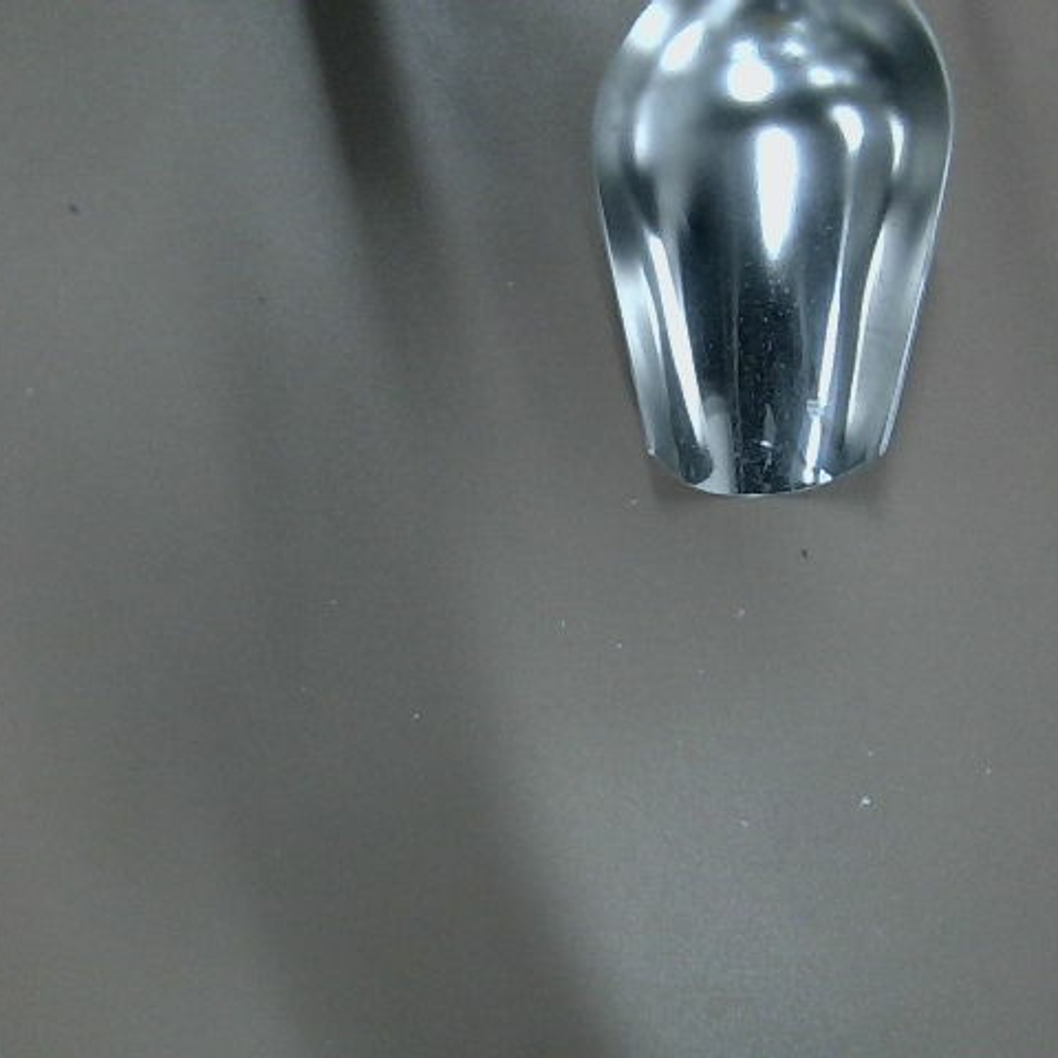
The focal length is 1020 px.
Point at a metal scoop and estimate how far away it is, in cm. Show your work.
Pixel: (772, 133)
Edge pixels: (609, 247), (931, 247)
Size in pixels = 931 − 609 = 322 px
Actual size ≈ 9.2 cm
Depth = focal length × actual size ÷ size in pixels = 1020 × 9.2 ÷ 322 = 29.1 cm
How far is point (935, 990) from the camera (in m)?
0.319
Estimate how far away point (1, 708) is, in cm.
32.1
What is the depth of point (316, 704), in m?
0.320
